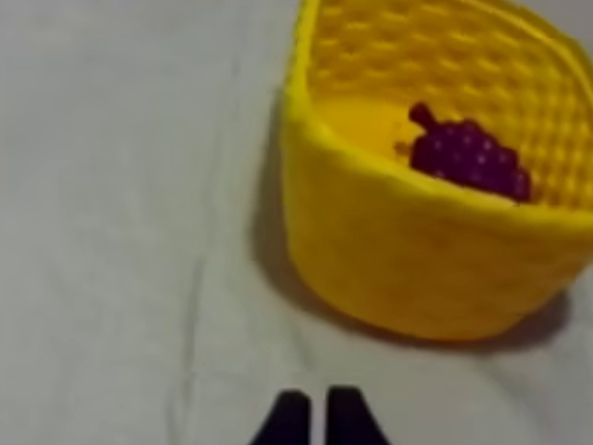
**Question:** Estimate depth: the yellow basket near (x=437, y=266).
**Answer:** 27.7 centimetres

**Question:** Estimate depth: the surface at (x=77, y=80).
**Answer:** 41.3 centimetres

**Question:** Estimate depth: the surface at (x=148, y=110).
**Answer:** 40.8 centimetres

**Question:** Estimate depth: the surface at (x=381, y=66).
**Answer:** 44.2 centimetres

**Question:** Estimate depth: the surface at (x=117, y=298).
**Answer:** 30.9 centimetres

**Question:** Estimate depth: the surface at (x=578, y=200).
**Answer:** 34.6 centimetres

